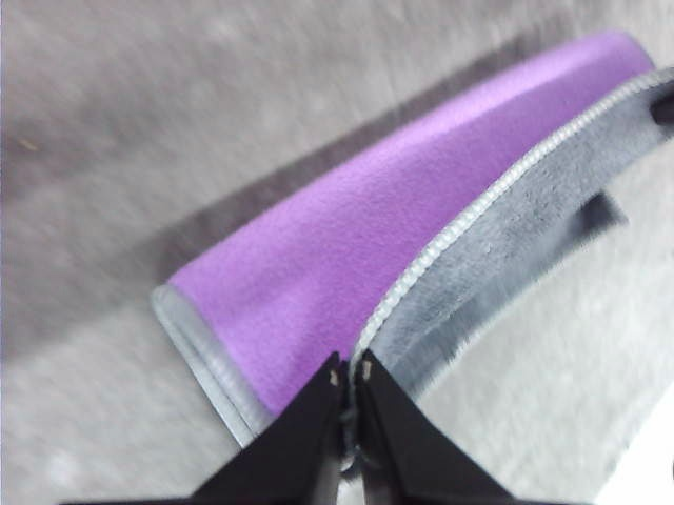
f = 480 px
**Question:** Find the real distance, not the image one, between pixel (127, 71) and pixel (86, 413).
**Answer:** 104 mm

**Question:** Pixel (514, 480) is how far from the camera?
**Answer:** 297 mm

**Question:** distance from camera to pixel (412, 282)?
**Answer:** 139 mm

**Question:** What's the as-the-crow-flies distance from pixel (514, 480) to pixel (412, 282)?
**Answer:** 223 mm

